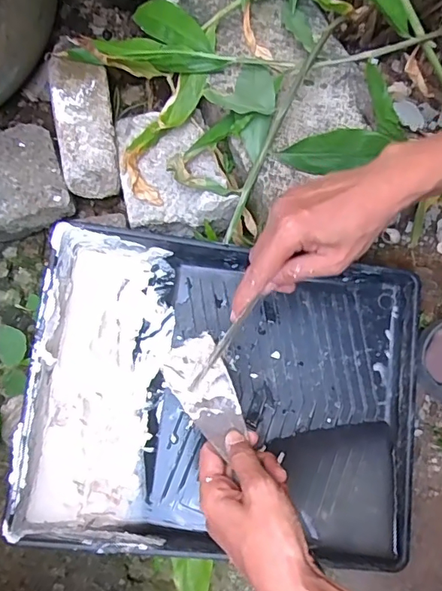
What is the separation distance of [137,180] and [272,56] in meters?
0.20

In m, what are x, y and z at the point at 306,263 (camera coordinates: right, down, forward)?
(0.063, -0.024, 0.363)

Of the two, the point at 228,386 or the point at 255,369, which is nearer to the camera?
the point at 228,386

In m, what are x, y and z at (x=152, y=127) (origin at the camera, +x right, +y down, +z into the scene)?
(-0.074, -0.181, 0.534)

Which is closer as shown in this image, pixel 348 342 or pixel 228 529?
pixel 228 529

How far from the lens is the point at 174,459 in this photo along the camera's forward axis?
46.8 centimetres

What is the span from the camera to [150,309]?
510mm

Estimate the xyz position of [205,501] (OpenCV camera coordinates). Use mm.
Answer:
(-11, 145, 347)

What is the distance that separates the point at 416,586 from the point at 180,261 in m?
0.39

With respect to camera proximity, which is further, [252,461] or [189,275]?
[189,275]

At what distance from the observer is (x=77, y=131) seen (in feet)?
1.76

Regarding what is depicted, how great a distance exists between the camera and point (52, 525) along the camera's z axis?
0.43 metres

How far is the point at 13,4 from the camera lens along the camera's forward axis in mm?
491

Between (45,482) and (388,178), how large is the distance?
15.42 inches

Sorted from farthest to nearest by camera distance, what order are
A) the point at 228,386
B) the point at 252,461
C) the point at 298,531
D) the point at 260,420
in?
the point at 260,420
the point at 228,386
the point at 252,461
the point at 298,531

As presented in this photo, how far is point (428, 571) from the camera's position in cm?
47.1

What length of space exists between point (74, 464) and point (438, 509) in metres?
0.36

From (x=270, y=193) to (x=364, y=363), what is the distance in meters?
0.20

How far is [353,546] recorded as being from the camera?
0.46 meters

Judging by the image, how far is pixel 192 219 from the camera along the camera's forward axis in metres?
0.52

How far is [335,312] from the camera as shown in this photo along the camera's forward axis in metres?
0.50

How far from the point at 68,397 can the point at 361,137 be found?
1.246ft

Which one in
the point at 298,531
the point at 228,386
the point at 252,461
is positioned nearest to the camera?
the point at 298,531
